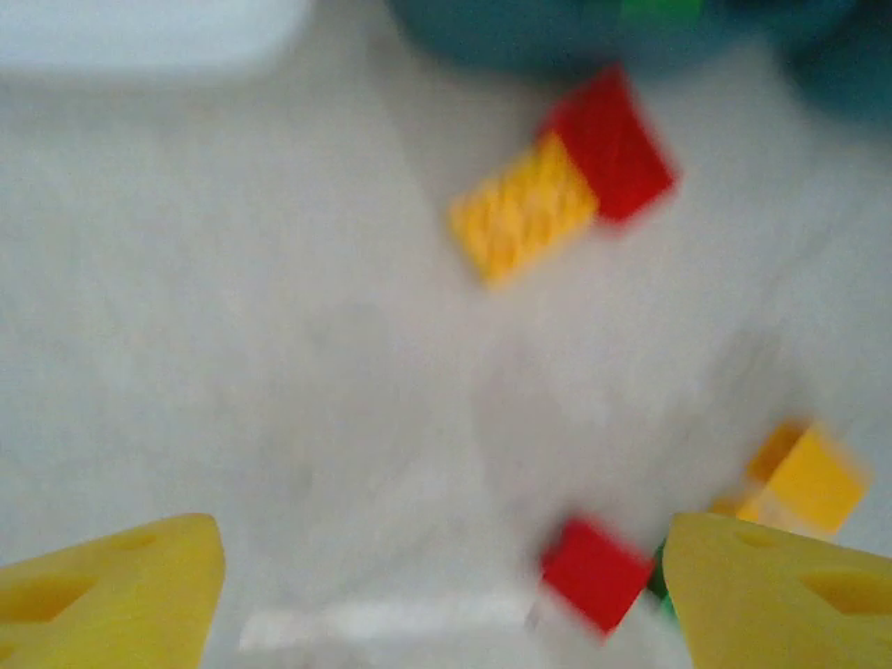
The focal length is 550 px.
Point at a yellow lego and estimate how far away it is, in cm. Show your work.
Position in the image: (527, 209)
Edge pixels: (464, 250), (579, 173)
Apparent size = √((579 - 464)² + (250 - 173)²) = 138 px
Actual size ≈ 5.0 cm
Distance from the camera = focal length · actual size / apparent size = 550 · 5.0 / 138 = 19.9 cm
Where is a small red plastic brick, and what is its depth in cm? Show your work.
Position in the image: (590, 567)
Edge pixels: (555, 546), (633, 600)
Apparent size = √((633 - 555)² + (600 - 546)²) = 95 px
Actual size ≈ 3.3 cm
Distance from the camera = focal length · actual size / apparent size = 550 · 3.3 / 95 = 19.1 cm
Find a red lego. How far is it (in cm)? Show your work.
Position in the image: (600, 124)
Edge pixels: (577, 91), (651, 200)
Apparent size = √((651 - 577)² + (200 - 91)²) = 132 px
Actual size ≈ 4.8 cm
Distance from the camera = focal length · actual size / apparent size = 550 · 4.8 / 132 = 20.0 cm
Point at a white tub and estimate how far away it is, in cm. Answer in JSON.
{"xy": [113, 38], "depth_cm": 19.1}
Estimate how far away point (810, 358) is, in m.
0.237
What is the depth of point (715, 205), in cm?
22.9
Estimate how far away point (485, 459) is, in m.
0.214
